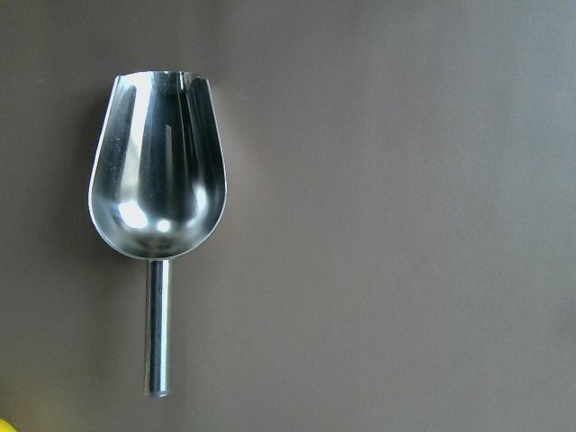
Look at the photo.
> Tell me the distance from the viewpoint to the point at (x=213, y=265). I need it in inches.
13.3 in.
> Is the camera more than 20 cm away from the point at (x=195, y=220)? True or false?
True.
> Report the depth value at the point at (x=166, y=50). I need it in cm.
32.6 cm.
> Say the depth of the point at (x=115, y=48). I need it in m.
0.325 m.
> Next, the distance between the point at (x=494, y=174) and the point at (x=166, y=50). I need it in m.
0.279 m.
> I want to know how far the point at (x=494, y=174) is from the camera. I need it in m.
0.335 m.
